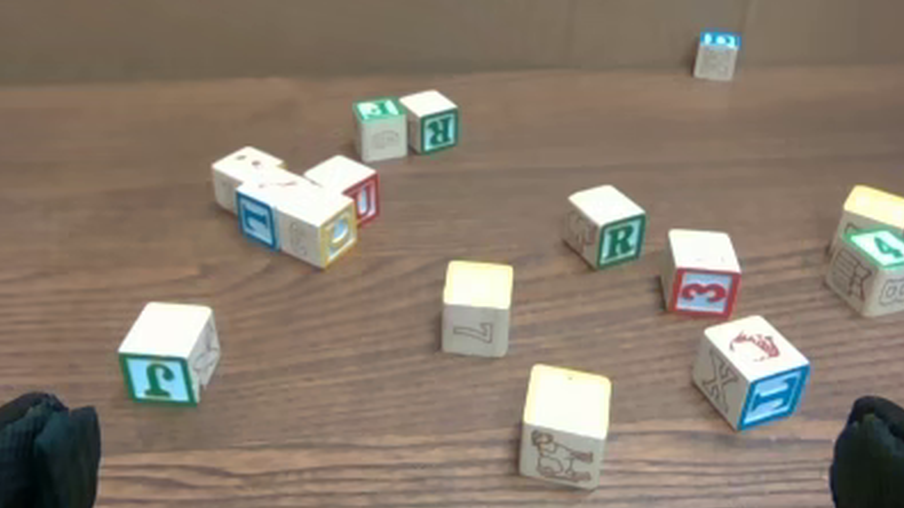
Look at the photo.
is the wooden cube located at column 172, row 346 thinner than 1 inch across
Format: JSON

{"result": false}

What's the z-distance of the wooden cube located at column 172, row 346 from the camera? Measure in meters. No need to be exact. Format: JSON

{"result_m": 0.30}

